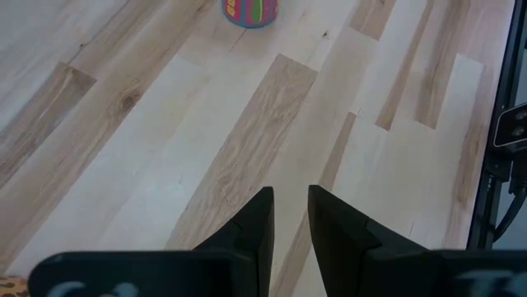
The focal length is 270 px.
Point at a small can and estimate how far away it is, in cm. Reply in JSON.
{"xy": [251, 13], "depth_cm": 26.4}
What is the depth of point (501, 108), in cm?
28.6
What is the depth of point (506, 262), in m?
0.04
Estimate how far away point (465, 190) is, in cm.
24.9
